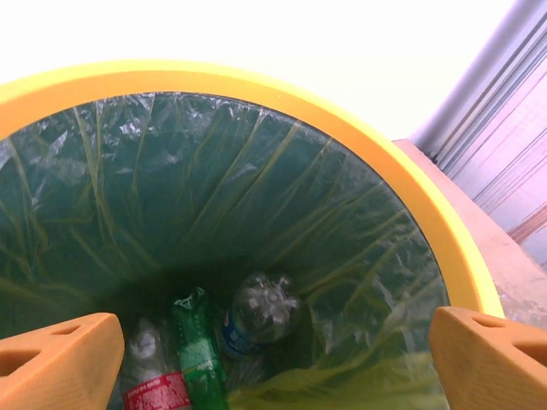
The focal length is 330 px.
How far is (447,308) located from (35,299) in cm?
23.4

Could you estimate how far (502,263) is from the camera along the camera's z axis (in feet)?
2.06

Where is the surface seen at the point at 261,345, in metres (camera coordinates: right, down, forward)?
(-0.008, 0.135, 0.315)

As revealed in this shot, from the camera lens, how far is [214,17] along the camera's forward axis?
0.42 m

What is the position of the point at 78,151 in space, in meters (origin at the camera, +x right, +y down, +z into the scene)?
(-0.120, -0.032, 0.207)

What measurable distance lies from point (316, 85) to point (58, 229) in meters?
0.48

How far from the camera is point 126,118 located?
22.1cm

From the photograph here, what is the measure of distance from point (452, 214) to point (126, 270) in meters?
0.27

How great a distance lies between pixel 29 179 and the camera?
0.18m

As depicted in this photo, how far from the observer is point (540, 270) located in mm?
639

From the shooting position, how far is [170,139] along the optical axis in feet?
0.81

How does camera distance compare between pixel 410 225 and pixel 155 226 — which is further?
pixel 155 226

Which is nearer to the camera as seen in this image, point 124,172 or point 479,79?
point 124,172

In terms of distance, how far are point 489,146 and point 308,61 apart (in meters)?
0.50

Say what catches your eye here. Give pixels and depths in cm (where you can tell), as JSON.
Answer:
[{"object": "green bottle", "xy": [198, 354], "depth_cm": 32.9}, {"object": "clear blue-labelled bottle", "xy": [261, 312]}]

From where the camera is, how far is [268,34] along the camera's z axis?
0.47m

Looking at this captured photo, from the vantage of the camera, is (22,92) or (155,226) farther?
(155,226)

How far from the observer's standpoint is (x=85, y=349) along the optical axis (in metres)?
0.08
